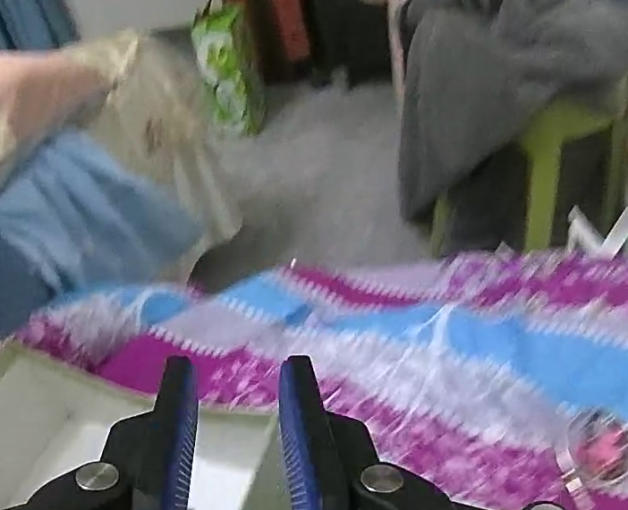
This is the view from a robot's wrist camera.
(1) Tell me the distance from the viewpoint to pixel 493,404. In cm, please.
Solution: That's 39.3 centimeters.
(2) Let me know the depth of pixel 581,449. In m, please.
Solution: Depth: 0.356 meters.
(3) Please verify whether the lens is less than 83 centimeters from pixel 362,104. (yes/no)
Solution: No
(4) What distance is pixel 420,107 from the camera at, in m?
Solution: 0.833 meters.
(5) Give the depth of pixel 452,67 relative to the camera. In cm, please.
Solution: 72.5 centimeters from the camera.
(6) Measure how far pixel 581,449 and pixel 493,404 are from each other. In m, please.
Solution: Roughly 0.079 meters.
